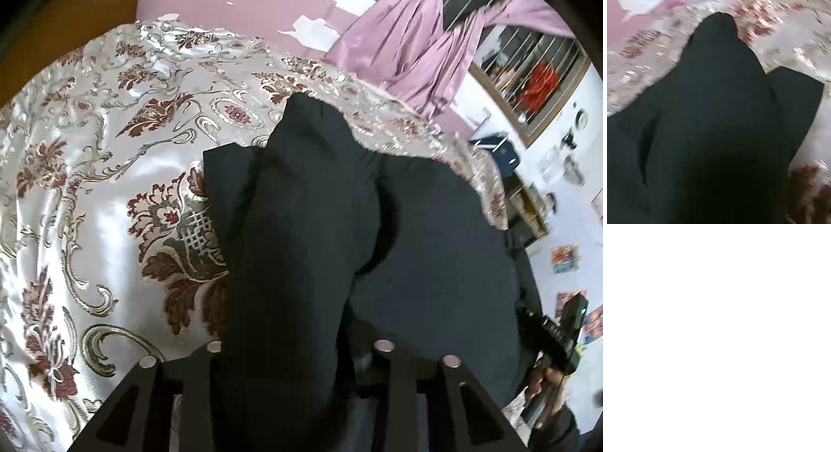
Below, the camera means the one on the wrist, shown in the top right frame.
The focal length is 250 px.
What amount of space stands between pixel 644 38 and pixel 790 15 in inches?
25.24

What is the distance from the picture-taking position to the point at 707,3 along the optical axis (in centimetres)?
82.4

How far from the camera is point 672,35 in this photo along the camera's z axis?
0.797 metres

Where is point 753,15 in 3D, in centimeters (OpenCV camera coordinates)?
(6.3, -17.6, 42.0)

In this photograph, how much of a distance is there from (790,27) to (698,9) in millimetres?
546

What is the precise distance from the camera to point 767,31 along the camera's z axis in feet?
1.208

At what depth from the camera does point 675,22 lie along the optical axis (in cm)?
82.4

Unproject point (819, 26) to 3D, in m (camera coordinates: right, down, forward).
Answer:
(0.155, -0.137, 0.343)

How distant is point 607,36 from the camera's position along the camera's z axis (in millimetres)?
1229

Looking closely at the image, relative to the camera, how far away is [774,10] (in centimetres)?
40.6

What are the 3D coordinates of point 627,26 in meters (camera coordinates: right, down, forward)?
(-0.468, -0.475, 1.200)

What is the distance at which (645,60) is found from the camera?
0.658 m

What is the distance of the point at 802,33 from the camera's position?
33.6 cm

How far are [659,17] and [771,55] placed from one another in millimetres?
704

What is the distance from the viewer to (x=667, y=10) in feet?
3.739
